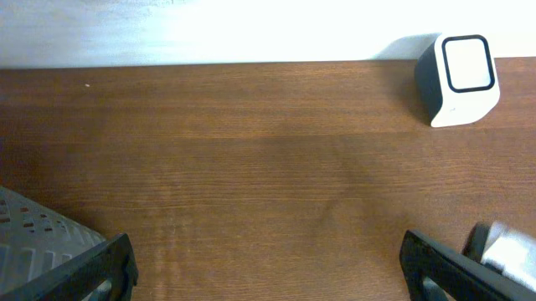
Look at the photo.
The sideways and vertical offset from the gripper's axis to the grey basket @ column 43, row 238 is 18.1 cm to the left and 8.7 cm down.
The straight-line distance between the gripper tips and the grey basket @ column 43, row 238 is 22.1 cm.
